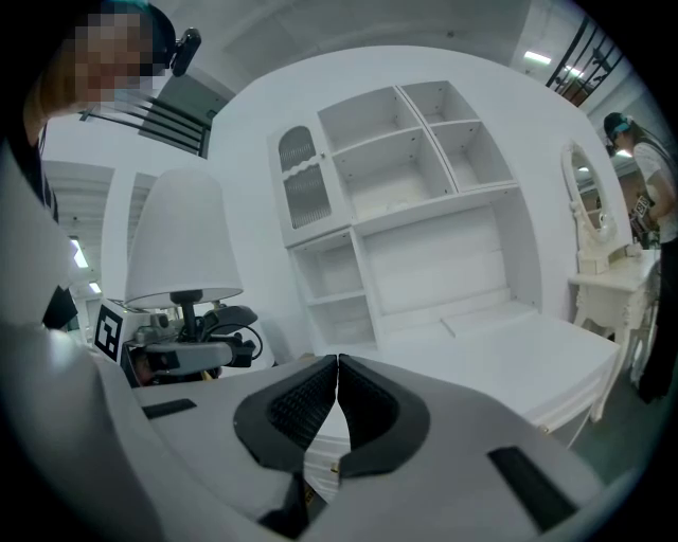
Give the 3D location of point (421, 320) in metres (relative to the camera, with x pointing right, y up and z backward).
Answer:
(0.397, -0.237, -0.715)

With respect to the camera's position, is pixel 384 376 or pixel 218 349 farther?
pixel 218 349

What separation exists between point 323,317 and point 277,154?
32.72 inches

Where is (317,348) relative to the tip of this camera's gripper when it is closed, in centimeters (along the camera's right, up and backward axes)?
(-9.0, -28.2, -54.7)

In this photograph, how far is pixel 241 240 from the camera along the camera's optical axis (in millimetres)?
1115

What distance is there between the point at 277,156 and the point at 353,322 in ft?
3.041

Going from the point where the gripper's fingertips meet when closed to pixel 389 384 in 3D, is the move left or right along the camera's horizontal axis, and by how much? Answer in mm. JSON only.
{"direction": "right", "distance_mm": 31}

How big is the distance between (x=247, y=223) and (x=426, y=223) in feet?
3.895

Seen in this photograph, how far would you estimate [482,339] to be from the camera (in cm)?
42.1

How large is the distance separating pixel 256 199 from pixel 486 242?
4.753 feet

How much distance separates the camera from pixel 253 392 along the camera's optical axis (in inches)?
2.20

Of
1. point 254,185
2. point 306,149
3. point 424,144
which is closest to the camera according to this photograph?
point 424,144

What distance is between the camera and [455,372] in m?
0.343

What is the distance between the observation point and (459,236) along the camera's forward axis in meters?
0.652

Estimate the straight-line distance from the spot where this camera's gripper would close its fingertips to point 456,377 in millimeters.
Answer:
446

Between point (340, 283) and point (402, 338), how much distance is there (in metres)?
0.405

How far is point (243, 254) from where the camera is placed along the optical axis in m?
1.110

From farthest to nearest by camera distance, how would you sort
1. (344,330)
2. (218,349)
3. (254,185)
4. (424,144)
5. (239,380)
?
(254,185) > (344,330) > (424,144) > (218,349) > (239,380)

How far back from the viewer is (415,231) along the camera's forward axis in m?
0.719

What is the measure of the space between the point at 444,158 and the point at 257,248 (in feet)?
3.802

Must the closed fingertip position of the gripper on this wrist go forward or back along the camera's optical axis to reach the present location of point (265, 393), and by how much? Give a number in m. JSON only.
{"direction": "back", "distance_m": 0.050}

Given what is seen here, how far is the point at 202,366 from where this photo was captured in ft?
0.401

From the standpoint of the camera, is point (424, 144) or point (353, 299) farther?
point (353, 299)

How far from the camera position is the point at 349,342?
0.729 metres

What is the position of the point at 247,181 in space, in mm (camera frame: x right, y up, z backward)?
(-742, 728, -1085)

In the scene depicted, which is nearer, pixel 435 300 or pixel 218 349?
pixel 218 349

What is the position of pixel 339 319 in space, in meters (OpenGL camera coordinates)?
(0.000, -0.262, -0.861)
